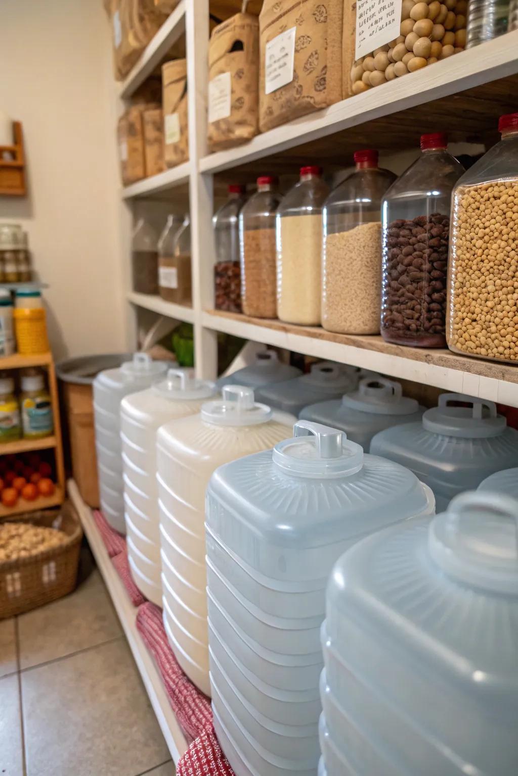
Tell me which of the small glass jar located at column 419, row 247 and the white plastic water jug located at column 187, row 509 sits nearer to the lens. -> Should be the small glass jar.
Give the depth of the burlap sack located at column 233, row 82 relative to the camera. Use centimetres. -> Approximately 128.6 centimetres.
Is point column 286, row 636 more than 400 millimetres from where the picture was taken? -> yes
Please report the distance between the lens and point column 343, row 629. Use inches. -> Approximately 29.8 inches.
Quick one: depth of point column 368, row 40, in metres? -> Its depth is about 0.966 metres.
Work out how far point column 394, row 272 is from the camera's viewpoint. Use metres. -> Looks like 0.990 metres.
